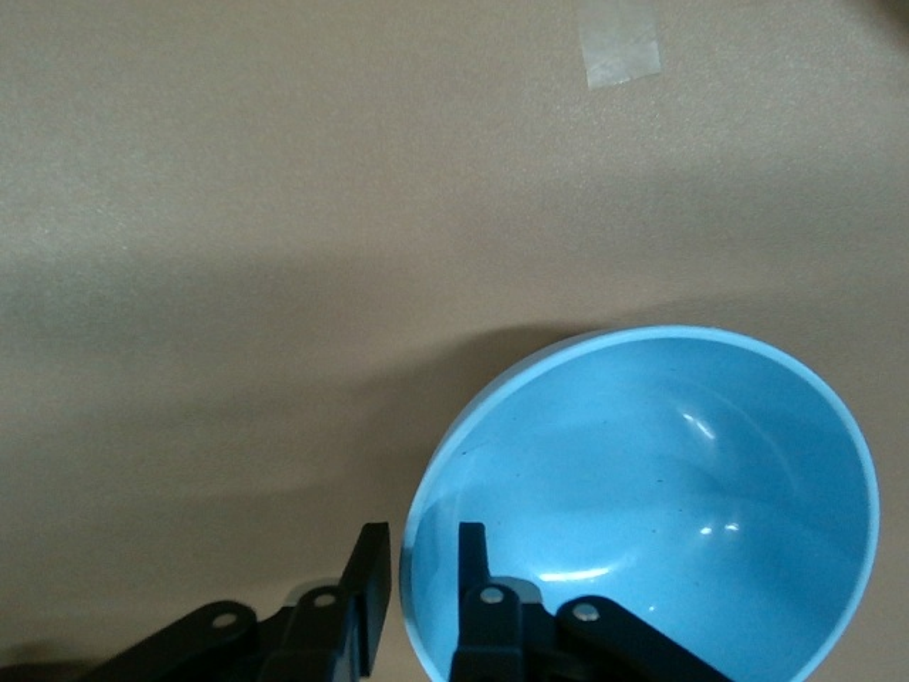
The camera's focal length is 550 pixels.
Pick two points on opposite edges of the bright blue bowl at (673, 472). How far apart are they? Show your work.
Physical size: about 12.7 cm
Opposite edges: (414, 504), (878, 504)
Apparent size = 878 - 414 = 464 px
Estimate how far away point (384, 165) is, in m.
0.171
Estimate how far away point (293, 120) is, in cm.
16.6
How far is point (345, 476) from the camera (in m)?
0.194
